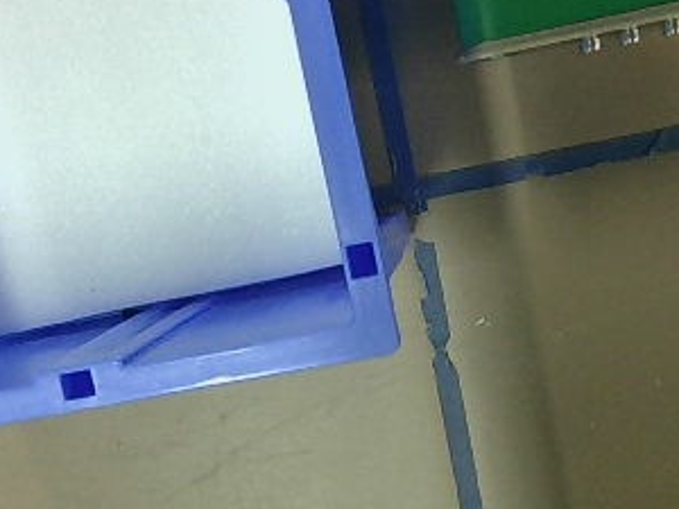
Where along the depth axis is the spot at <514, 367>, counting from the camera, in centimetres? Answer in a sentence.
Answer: The spot at <514, 367> has a depth from the camera of 44.9 cm.
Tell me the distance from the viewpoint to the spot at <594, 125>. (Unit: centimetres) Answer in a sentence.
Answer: The estimated depth of the spot at <594, 125> from the camera is 43.4 cm.
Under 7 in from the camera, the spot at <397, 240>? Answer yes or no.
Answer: No.
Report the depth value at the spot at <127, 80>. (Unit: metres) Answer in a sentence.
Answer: The spot at <127, 80> has a depth from the camera of 0.422 m.
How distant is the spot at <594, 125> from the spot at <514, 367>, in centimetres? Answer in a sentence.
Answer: The Euclidean distance from the spot at <514, 367> to the spot at <594, 125> measures 10.7 cm.
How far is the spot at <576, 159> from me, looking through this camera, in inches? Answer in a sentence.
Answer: The camera is separated from the spot at <576, 159> by 17.2 in.
